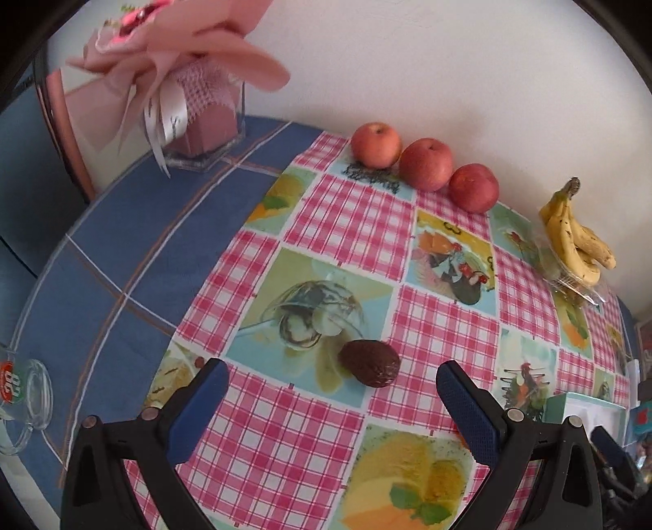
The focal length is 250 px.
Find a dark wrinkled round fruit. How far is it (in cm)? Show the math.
Location: (372, 361)
Edges: (350, 341), (393, 380)
Size in the image = sqrt((393 - 350)^2 + (380 - 341)^2) = 58 px
True size: about 4.3 cm
Distance from the camera = focal length * true size / size in the image = 250 * 4.3 / 58 = 18.5 cm
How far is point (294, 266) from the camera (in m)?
0.229
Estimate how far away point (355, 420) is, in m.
0.171
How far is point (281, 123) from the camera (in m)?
0.370
